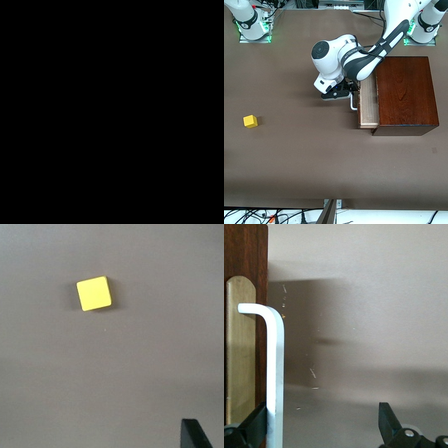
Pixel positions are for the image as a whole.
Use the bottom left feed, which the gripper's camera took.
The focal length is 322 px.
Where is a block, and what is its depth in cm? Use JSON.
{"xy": [95, 294], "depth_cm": 53.7}
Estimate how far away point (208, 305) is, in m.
0.579
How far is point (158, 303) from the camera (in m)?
0.584
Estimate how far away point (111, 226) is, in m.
0.569
